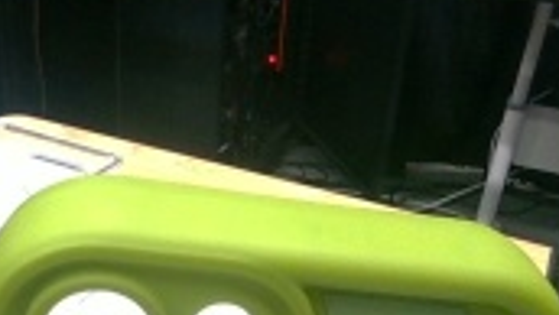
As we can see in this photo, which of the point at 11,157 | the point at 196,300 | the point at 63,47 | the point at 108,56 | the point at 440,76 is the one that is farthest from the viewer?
the point at 440,76

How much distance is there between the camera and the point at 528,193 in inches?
83.99

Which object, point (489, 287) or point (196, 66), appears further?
point (196, 66)

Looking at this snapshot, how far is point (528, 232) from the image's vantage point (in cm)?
191.7

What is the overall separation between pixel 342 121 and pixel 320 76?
0.160 m

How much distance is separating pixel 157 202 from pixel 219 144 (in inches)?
64.05

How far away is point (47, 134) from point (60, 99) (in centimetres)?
95.1

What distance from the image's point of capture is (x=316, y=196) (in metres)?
0.589

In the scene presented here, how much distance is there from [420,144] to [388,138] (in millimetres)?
379

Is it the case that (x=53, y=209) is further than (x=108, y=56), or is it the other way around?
(x=108, y=56)

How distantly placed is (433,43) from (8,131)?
155.8cm

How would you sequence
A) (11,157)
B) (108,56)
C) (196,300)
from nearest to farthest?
(196,300)
(11,157)
(108,56)

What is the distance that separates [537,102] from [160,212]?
1795mm

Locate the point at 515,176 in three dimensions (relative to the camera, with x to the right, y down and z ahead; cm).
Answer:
(67.1, 6.2, 212.1)

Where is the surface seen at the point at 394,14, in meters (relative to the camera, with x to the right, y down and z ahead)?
(0.261, -0.327, 1.721)

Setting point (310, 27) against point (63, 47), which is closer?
point (63, 47)

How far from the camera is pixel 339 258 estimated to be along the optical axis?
90 millimetres

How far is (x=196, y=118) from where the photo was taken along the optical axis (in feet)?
5.408

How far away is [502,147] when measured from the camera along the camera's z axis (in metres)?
1.685

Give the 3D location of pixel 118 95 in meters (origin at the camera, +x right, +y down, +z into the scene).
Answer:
(-0.389, -0.148, 1.698)

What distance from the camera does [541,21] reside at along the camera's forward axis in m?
1.558

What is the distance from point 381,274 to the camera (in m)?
0.091

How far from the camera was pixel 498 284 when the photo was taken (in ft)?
0.265
